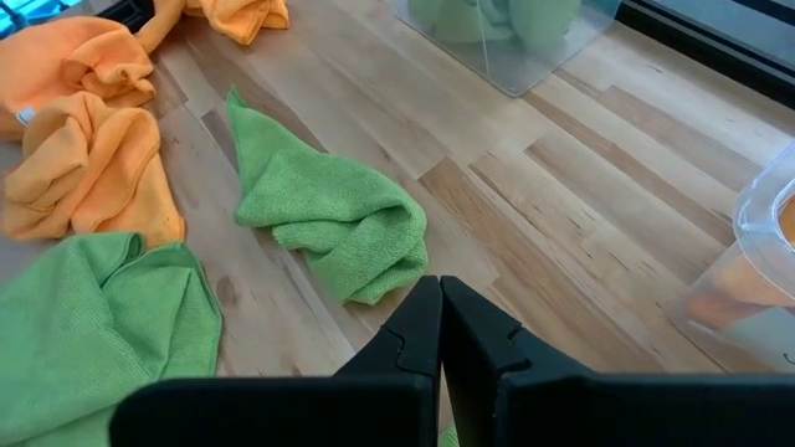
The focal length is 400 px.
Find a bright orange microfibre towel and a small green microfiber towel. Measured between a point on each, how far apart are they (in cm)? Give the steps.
Bright orange microfibre towel: pixel (87, 181), depth ≈ 41.8 cm
Small green microfiber towel: pixel (338, 211), depth ≈ 33.7 cm
Gap across the image ≈ 28.0 cm
Depth gap = 41.8 - 33.7 = 8.1 cm
Distance = √(gap across the image² + depth gap²) = √(28.0² + 8.1²) = 29.1 cm
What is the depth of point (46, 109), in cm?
42.9
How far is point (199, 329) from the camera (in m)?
0.34
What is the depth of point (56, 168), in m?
0.39
